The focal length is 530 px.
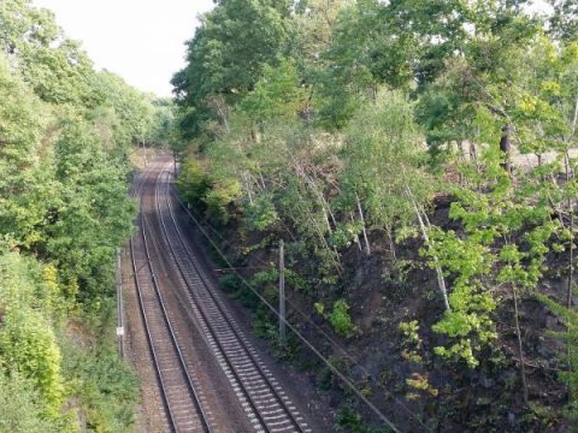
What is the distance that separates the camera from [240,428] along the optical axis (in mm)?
20869

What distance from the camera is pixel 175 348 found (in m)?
27.1

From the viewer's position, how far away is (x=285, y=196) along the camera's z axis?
27175 mm

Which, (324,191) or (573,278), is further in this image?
(324,191)

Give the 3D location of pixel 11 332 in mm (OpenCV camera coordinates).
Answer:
(-8797, 3694, 17353)

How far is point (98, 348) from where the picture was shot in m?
25.1

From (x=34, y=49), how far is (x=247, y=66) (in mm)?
13538

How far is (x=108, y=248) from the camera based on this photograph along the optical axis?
88.1ft

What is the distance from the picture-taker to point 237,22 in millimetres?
35574

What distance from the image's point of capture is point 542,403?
15325 millimetres

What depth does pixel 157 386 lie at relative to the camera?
78.9 ft

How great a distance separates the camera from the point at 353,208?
84.9 feet

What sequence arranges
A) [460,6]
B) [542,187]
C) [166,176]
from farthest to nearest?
[166,176] → [460,6] → [542,187]

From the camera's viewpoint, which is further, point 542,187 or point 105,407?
point 105,407

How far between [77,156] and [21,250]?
5193 millimetres

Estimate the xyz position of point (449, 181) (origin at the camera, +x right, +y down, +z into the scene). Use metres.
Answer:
(7.30, -1.61, 23.50)

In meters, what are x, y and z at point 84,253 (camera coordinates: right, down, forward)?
(-10.05, 1.81, 26.73)

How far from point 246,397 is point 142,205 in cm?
3678

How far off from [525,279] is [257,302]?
2042 cm

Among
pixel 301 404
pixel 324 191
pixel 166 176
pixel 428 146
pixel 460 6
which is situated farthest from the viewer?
pixel 166 176

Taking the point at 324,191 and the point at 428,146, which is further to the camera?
the point at 324,191

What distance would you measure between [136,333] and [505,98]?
21808 mm

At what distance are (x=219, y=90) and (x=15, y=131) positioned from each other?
15798 mm
